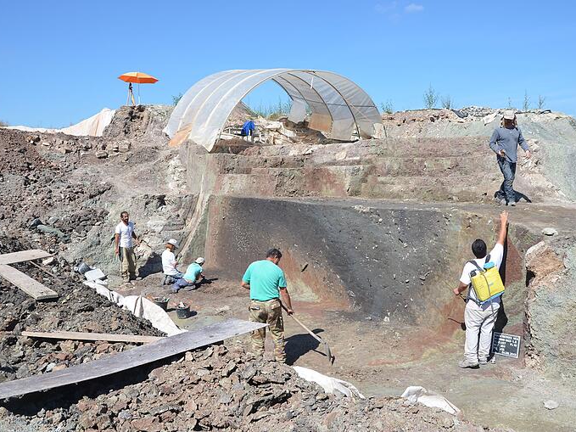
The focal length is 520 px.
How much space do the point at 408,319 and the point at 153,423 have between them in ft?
13.2

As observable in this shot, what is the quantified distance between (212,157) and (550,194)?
661cm

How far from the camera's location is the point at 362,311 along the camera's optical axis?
7.45m

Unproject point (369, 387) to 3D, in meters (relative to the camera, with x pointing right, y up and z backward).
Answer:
(0.83, -1.74, -5.35)

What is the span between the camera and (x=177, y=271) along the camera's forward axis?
31.2 ft

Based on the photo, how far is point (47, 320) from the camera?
5.67 m

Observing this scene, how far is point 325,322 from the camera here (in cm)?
724

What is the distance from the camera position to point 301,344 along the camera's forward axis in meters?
6.67

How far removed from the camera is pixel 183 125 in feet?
45.0

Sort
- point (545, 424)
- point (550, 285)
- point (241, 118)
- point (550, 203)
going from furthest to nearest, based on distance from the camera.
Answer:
point (241, 118) > point (550, 203) > point (550, 285) > point (545, 424)

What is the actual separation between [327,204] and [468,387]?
154 inches

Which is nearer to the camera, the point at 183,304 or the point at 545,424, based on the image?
the point at 545,424

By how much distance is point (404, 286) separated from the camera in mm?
6972

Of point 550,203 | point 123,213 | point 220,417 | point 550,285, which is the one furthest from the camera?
point 123,213

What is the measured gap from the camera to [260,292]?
565cm

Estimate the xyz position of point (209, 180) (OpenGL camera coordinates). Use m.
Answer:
(-1.72, 0.78, -11.39)

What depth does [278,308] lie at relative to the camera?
225 inches

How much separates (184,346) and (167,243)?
537 cm

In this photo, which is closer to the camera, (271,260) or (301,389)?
(301,389)

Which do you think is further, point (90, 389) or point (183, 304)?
point (183, 304)

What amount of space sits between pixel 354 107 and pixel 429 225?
988 centimetres

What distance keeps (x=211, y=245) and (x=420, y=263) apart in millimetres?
5084

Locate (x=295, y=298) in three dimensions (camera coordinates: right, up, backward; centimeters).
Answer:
(12, -134, -855)
